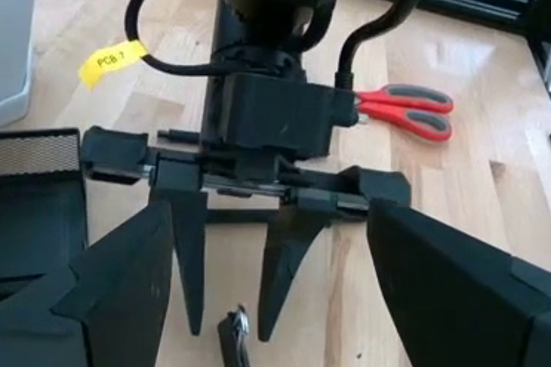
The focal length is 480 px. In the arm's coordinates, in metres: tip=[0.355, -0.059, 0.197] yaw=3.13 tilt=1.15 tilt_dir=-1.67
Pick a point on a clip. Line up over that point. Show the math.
Clip: pixel (234, 341)
Spot straight below the gripper: below the image
Gap right in the image ~ 0.034 m
Gap up in the image ~ 0.049 m
Image right, in the arm's axes = (cos(yaw), sin(yaw)) = (cos(3.13), sin(3.13)) = (-1.000, 0.012)
Image up, in the arm's axes = (-sin(yaw), cos(yaw)) = (-0.012, -1.000)
Move = gap right * image right + gap up * image up = 0.034 * (-1.000, 0.012) + 0.049 * (-0.012, -1.000) = (-0.035, -0.049) m
New position = tip + move = (0.355, -0.059) + (-0.035, -0.049) = (0.320, -0.108) m
Length of the move = sqrt((-0.035)**2 + (-0.049)**2) = 0.060 m
Lined up before moving (within 0.02 m)? 0.060 >= 0.02, so no
